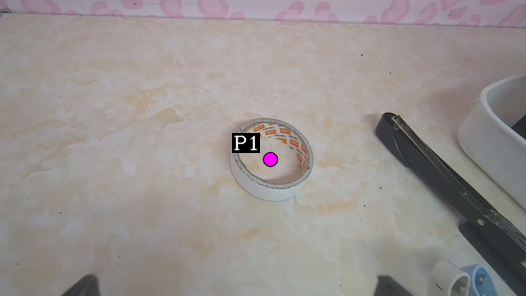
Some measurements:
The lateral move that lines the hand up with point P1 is 4.7 centimetres to the right.
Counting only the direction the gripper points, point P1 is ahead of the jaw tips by 21.9 centimetres.
